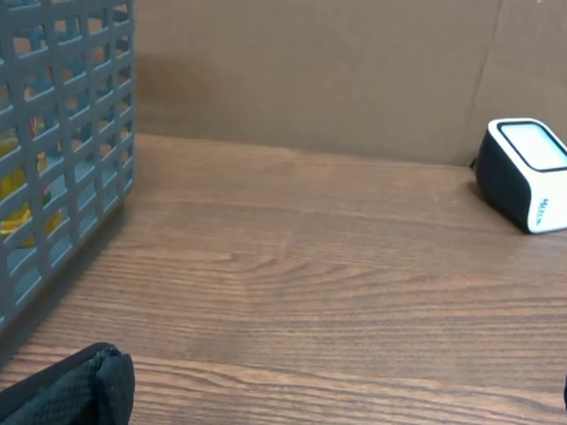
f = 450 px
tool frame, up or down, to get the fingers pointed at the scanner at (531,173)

down

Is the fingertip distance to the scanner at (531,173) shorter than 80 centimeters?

yes

